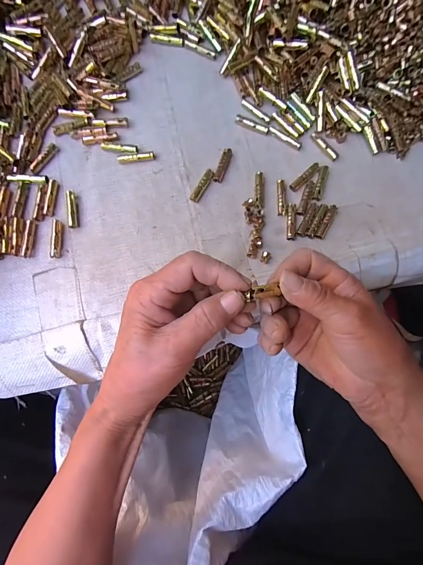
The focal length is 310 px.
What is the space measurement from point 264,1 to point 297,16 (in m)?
0.045

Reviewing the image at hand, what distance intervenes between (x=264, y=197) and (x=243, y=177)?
3.4 centimetres

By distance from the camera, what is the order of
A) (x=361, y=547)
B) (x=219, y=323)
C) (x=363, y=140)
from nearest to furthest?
1. (x=219, y=323)
2. (x=361, y=547)
3. (x=363, y=140)

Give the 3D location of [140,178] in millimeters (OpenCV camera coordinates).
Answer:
(-79, -115, 336)

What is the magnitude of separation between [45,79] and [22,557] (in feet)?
1.470

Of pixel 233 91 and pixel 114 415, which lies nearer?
pixel 114 415

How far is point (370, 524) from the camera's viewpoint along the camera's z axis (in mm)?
290

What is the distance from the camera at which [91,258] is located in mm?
315

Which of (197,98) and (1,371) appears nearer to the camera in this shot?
(1,371)

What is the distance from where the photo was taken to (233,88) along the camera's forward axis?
0.359 metres

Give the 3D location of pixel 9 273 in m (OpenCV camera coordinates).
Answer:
(-0.205, -0.009, 0.309)

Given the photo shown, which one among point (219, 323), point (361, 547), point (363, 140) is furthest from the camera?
point (363, 140)

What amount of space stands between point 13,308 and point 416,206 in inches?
17.03

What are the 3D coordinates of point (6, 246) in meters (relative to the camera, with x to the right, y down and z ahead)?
(-0.208, -0.037, 0.310)

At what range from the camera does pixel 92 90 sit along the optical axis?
0.345 m

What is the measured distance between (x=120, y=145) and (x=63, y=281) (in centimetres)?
16.0

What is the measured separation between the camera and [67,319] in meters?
0.297

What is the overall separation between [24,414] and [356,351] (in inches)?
12.77

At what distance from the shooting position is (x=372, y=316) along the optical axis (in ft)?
0.688

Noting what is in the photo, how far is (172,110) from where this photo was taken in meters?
0.355

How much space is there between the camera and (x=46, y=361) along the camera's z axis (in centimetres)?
29.1

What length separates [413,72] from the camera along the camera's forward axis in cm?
33.4
